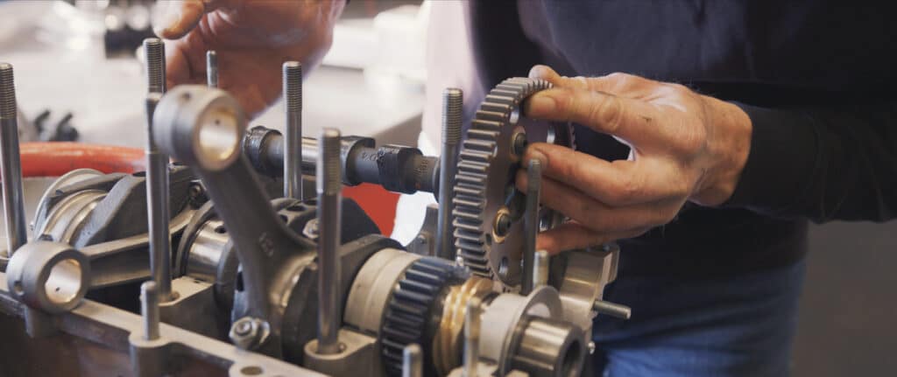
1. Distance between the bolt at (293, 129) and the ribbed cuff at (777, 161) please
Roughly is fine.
The actual distance between the bolt at (293, 129) and the ribbed cuff at (777, 161) is close to 35 centimetres.
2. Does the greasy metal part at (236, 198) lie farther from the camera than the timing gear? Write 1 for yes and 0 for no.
0
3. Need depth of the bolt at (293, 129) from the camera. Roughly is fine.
Relative to the camera, the bolt at (293, 129) sits at a depth of 93 centimetres.
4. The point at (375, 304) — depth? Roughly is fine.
Judging by eye, the point at (375, 304) is 80 centimetres from the camera.
